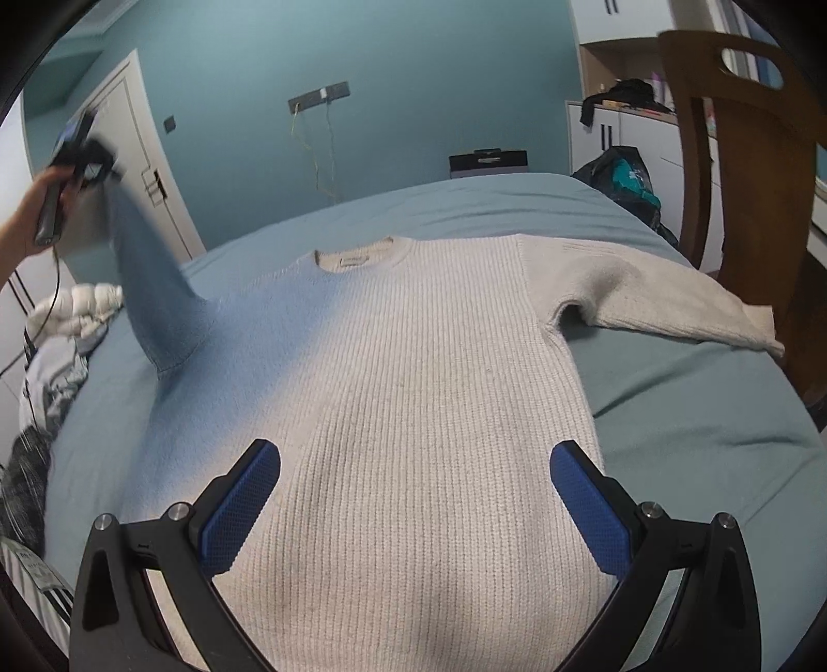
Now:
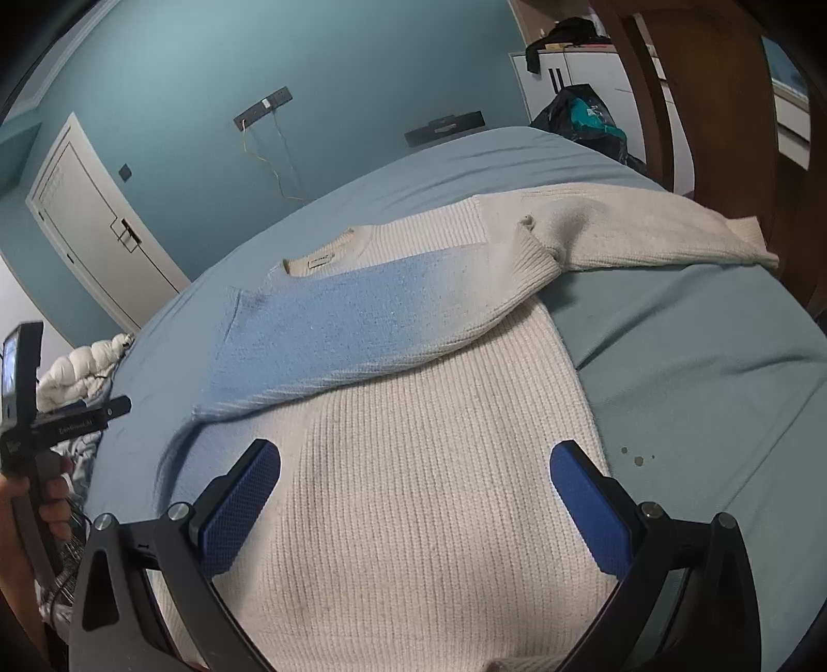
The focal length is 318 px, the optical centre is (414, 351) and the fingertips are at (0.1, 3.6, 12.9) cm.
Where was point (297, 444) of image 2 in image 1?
[307, 436]
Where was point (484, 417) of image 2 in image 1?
[505, 447]
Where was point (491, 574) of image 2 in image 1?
[490, 596]
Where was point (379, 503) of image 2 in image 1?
[386, 512]
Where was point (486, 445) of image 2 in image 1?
[504, 473]
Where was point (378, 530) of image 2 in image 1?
[381, 538]
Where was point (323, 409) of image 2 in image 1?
[341, 408]
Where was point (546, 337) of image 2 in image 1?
[570, 382]
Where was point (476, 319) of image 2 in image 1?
[506, 353]
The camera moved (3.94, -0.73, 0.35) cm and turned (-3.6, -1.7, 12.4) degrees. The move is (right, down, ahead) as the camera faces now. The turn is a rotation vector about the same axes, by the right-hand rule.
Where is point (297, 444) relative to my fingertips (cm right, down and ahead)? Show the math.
In image 1: (307, 436)
Lens distortion: too large to triangulate
Estimated depth ≈ 28.5 cm
Right of the camera ≈ -11.4 cm
Down from the camera ≈ 9.1 cm
From the fingertips = (right, down, depth) - fingertips = (-11.4, 9.1, 28.5) - (0.1, 3.6, 12.9) = (-11.5, 5.5, 15.6) cm
Between the fingers? no
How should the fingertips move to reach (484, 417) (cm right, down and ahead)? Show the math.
In image 1: (505, 447)
Lens distortion: too large to triangulate
Estimated depth ≈ 24.1 cm
Right of the camera ≈ 5.5 cm
Down from the camera ≈ 5.2 cm
From the fingertips = (right, down, depth) - fingertips = (5.5, 5.2, 24.1) - (0.1, 3.6, 12.9) = (5.4, 1.6, 11.2) cm
Between the fingers? no
